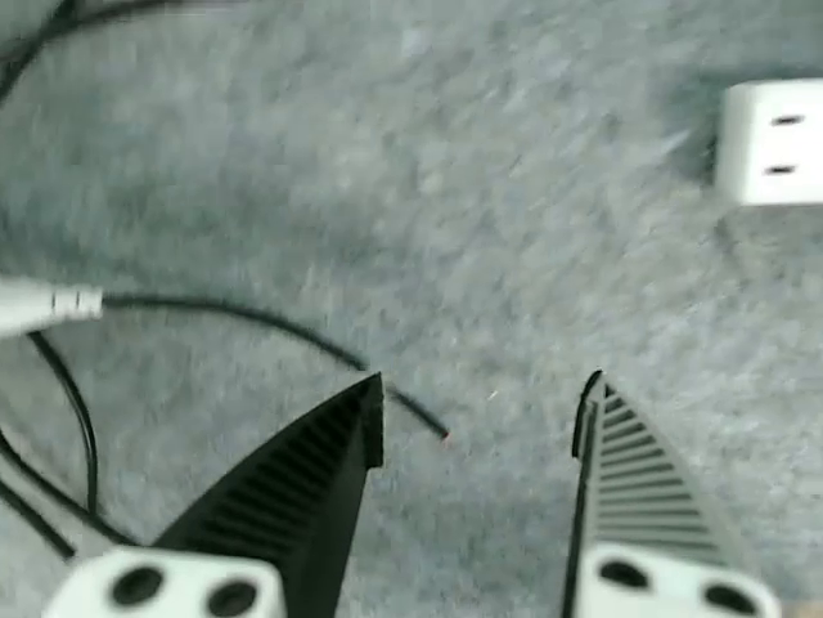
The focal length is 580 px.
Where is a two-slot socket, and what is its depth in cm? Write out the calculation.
Location: (773, 142)
Edges: (768, 81), (768, 205)
Span in pixels = 205 − 81 = 124 px
Real span ≈ 3.0 cm
Depth = focal length × real span ÷ span in pixels = 580 × 3.0 ÷ 124 = 14.0 cm
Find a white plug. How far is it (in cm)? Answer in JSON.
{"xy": [52, 307], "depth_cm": 18.6}
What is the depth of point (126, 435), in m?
0.222
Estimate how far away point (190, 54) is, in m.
0.177
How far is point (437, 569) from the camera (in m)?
0.215
